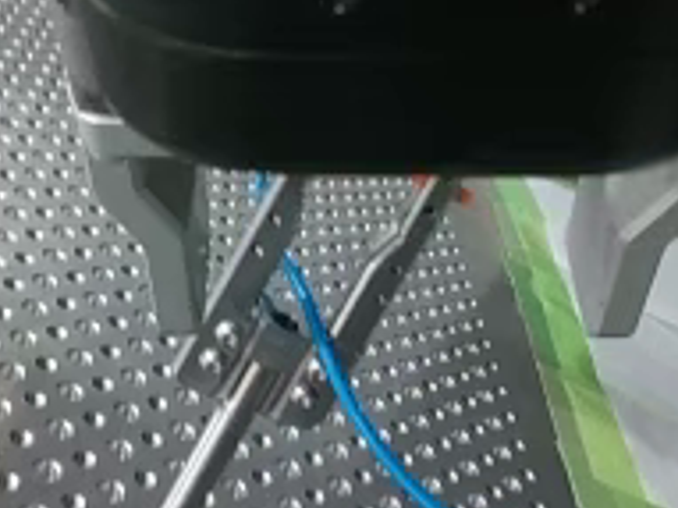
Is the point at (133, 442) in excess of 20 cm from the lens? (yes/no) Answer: yes
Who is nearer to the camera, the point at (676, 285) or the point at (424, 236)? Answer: the point at (424, 236)
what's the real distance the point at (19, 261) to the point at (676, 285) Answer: 52.3 cm
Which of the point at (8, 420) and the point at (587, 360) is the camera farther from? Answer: the point at (587, 360)
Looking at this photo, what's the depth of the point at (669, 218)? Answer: 15.1 cm
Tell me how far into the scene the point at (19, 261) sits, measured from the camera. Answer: 41.2 cm
